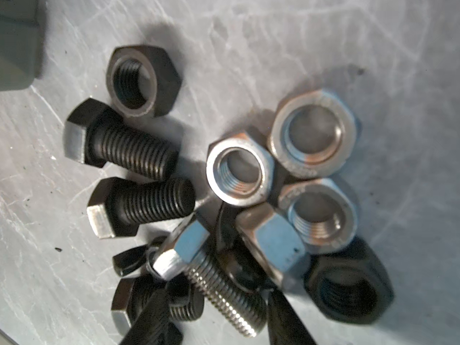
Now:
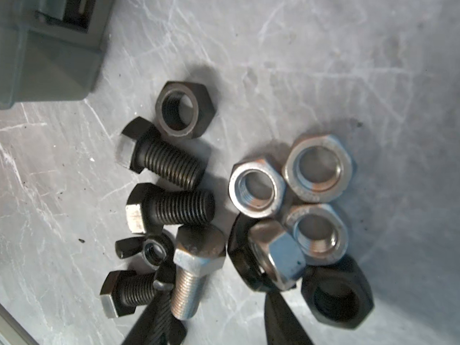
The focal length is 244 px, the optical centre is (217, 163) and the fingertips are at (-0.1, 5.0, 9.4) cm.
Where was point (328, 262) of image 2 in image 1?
[333, 249]
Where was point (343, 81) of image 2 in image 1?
[336, 16]
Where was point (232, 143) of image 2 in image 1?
[206, 118]
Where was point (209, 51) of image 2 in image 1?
[164, 4]
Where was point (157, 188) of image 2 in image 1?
[126, 182]
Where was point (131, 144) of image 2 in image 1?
[80, 132]
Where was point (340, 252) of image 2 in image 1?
[347, 236]
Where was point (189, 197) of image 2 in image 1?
[161, 189]
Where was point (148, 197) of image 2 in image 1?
[113, 194]
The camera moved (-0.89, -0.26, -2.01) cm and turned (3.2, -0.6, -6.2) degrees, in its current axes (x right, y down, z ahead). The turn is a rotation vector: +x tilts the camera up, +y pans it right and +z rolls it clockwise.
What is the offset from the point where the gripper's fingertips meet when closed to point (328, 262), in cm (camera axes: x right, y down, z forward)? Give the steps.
Same point in image 1: (333, 249)
Lens distortion: small, but non-square pixels can throw off triangulation
Depth by eye ~ 9.4 cm
Right of the camera ~ 4.3 cm
Down from the camera ~ 3.6 cm
From the fingertips = (right, down, depth) - fingertips = (4.3, 3.6, 9.4) - (-0.1, 5.0, 9.4) = (4.4, -1.4, 0.0) cm
Between the fingers? maybe
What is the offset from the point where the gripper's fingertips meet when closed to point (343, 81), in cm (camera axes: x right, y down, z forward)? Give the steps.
Same point in image 1: (336, 16)
Lens distortion: small
Corrected for the turn = (336, 16) rotated by (-3.2, 0.6, 6.2) degrees = (350, 47)
Disparity in y = 47 - 81 = -34 px
Pixels from centre = 47 - 163 = -116 px
Depth = (focal length * move down - pixels from centre * move ahead) / disparity = (244 * (-0.26) - (-116) * (-2.01)) / (-34) = (-63.44 - 233.16) / (-34) = -296.6 / (-34) = 8.7 cm
Right of the camera ~ 4.5 cm
Down from the camera ~ -2.7 cm
From the fingertips = (right, down, depth) - fingertips = (4.5, -2.7, 8.7) - (-0.1, 5.0, 9.4) = (4.6, -7.7, -0.7) cm
Between the fingers? no
